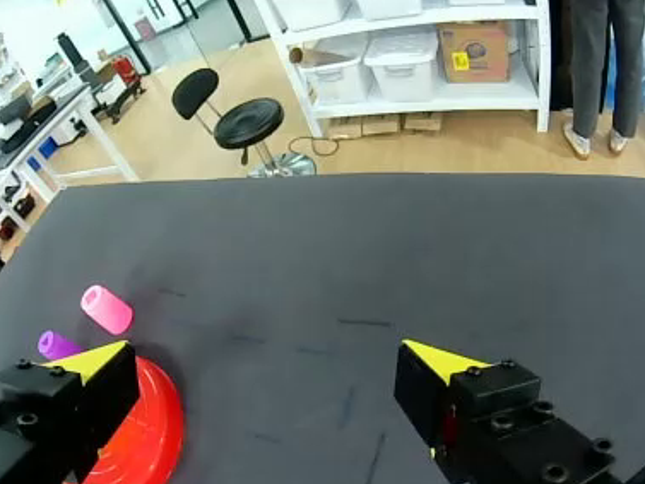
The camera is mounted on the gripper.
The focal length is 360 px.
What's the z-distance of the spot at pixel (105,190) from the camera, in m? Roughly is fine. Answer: 0.60 m.
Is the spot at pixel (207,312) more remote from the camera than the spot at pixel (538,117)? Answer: Nope.
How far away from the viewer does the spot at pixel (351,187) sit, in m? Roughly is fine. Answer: 0.40 m.
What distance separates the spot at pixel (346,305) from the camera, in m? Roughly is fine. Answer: 0.31 m.
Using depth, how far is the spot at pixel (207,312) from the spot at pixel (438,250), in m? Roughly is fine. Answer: 0.23 m.
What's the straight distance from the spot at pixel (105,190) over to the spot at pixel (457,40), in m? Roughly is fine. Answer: 1.39 m.
